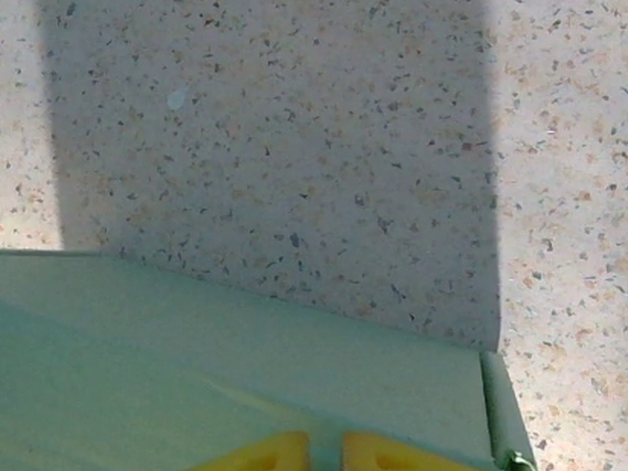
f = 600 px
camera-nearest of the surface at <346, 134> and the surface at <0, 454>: The surface at <0, 454>.
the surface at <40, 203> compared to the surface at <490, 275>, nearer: The surface at <490, 275>.
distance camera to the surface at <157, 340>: 11.5 cm.
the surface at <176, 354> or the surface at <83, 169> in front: The surface at <176, 354>.
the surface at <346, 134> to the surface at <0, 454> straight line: 14.8 cm.
